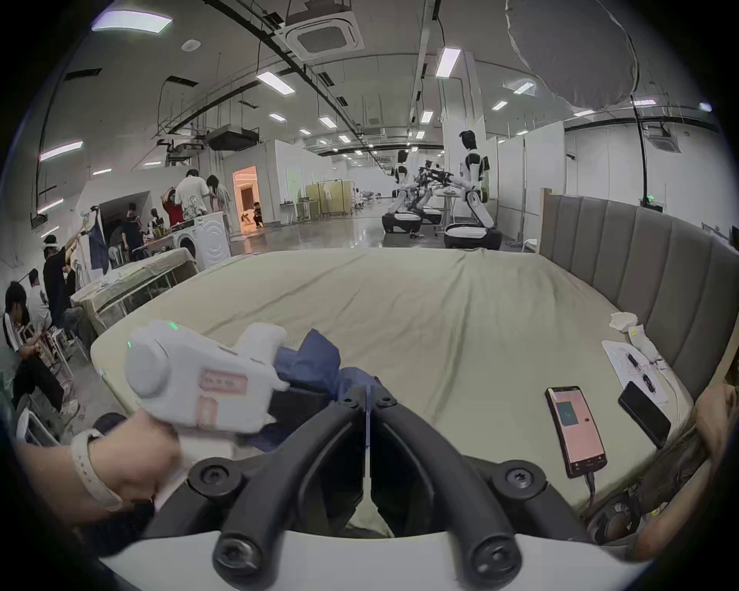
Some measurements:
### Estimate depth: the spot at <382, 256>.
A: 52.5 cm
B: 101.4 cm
B

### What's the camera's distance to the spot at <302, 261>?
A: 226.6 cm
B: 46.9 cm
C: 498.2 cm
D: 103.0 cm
D

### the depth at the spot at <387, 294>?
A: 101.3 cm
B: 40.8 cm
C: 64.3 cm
C

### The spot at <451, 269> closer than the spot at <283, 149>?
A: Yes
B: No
A

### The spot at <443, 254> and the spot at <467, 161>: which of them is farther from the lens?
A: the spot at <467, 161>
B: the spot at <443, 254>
A

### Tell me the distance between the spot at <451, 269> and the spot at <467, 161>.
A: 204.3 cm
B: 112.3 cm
A

